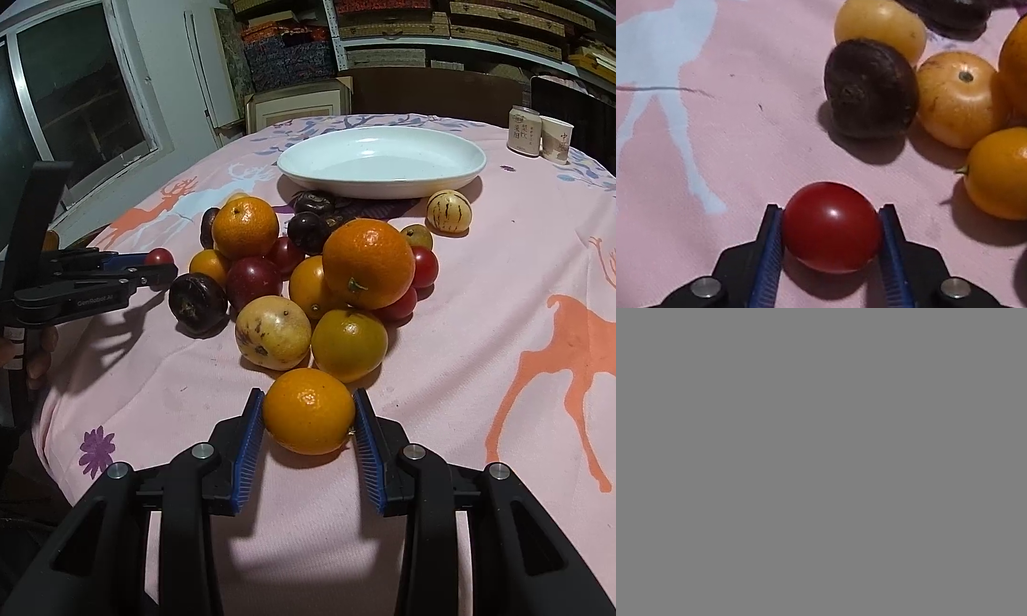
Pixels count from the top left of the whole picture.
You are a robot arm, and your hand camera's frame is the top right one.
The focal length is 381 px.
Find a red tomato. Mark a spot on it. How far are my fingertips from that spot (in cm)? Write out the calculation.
Where the fingertips would meet: pixel (828, 222), depth: about 13.1 cm
Red tomato: pixel (833, 226), depth: about 10.7 cm
Ahead = object depth - fingertip depth = 10.7 - 13.1 = -2.4 cm
Right of the fingertips: about 0.2 cm
Down from the fingertips: about -0.5 cm
Distance = sqrt(ahead^2 + right^2 + down^2) = sqrt((-2.4)^2 + 0.2^2 + (-0.5)^2) = 2.5 cm
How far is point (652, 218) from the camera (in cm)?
13.6
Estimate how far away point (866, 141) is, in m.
0.160
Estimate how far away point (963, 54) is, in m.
0.153
